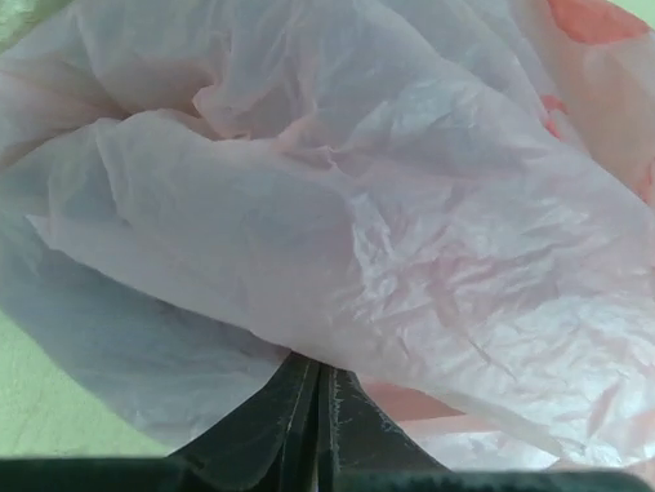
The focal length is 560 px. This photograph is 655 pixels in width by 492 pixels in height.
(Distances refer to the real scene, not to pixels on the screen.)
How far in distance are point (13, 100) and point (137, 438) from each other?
0.15 meters

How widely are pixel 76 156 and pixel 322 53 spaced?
67 mm

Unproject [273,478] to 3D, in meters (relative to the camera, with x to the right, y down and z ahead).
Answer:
(-0.006, 0.028, 0.065)

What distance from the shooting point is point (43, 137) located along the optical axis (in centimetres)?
15.8

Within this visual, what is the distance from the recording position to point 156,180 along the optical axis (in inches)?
4.86

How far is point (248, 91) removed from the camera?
0.413 ft

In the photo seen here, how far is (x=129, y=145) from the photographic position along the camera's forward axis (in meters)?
0.13

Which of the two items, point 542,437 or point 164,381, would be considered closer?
point 542,437

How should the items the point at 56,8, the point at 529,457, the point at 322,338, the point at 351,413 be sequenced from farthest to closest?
the point at 56,8 → the point at 529,457 → the point at 322,338 → the point at 351,413

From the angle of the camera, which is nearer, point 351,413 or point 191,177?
point 351,413

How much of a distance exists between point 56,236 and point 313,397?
7.8 centimetres

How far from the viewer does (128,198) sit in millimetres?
127

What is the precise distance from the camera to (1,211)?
15.2 centimetres

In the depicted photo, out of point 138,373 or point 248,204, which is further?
point 138,373

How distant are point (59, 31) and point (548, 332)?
0.14 metres

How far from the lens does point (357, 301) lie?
109 millimetres

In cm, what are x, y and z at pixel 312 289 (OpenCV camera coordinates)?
(-0.3, 0.9, 11.1)

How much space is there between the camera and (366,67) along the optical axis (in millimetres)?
117

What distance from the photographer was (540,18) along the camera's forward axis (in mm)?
173

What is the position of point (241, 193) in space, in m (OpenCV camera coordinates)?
(-0.017, -0.011, 0.115)

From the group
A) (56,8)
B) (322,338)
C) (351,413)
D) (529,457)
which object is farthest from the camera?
(56,8)

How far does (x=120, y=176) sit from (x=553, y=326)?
0.330 ft

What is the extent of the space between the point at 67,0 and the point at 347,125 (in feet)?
0.33
